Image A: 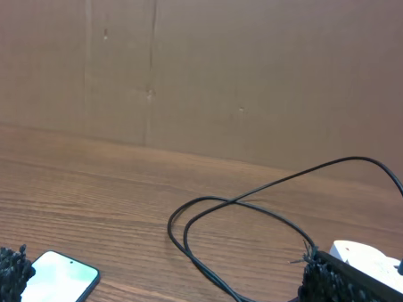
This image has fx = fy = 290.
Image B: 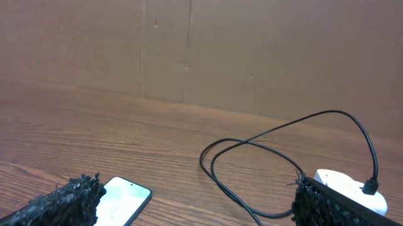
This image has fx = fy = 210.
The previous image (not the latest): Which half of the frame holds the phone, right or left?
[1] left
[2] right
[1]
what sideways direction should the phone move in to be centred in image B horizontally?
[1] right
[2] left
[1]
